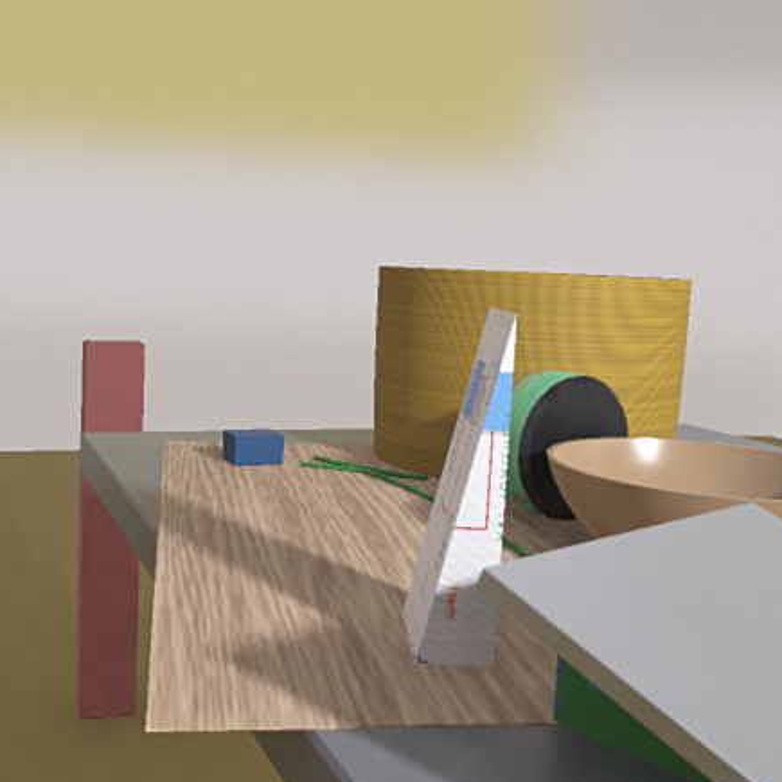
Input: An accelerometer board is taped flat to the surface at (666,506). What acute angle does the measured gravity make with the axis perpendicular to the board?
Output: 70°.
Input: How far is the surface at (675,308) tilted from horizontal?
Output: 90°.
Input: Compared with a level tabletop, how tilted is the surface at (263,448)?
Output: 90°.
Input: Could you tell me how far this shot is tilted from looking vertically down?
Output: 83°.
